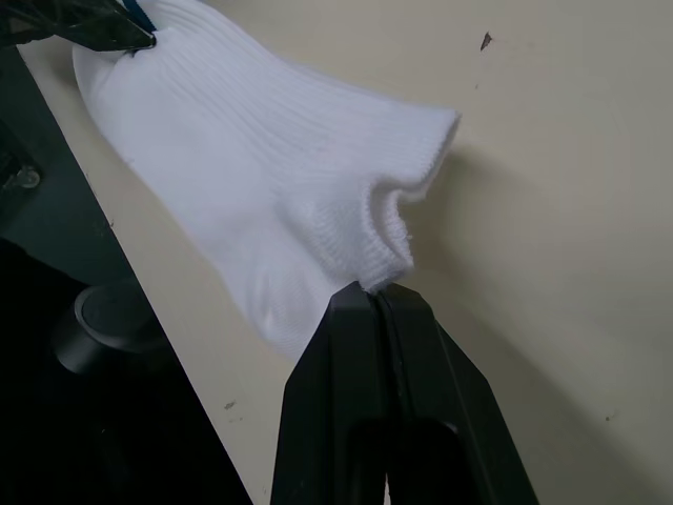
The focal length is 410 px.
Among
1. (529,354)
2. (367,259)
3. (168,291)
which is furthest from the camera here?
(168,291)

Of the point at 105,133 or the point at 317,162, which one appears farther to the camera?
the point at 105,133

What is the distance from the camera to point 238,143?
0.15 m

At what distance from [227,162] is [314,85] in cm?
4.3

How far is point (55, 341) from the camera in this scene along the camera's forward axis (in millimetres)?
341

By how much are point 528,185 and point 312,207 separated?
67 mm

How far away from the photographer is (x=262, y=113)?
0.494ft

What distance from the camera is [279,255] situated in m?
0.12

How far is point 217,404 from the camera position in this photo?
14.4 cm

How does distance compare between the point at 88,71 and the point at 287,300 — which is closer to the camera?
the point at 287,300

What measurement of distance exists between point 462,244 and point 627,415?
0.06 metres

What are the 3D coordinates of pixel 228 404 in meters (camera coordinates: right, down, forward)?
(-0.038, 0.054, 0.143)

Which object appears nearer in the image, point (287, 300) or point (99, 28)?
point (287, 300)

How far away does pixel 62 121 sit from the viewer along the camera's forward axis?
0.741 ft

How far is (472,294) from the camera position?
0.397ft

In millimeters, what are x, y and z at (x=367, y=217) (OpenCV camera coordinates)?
(7, -7, 89)

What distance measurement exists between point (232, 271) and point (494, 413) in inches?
4.18

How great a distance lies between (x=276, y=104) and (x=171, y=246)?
73mm

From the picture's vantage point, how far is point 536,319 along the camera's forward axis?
11.5 centimetres

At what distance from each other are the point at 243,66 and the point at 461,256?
114 millimetres

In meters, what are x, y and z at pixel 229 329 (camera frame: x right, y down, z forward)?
(-0.039, 0.029, 0.150)

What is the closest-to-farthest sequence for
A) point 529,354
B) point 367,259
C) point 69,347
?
point 367,259 → point 529,354 → point 69,347

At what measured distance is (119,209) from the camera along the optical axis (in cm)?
19.1
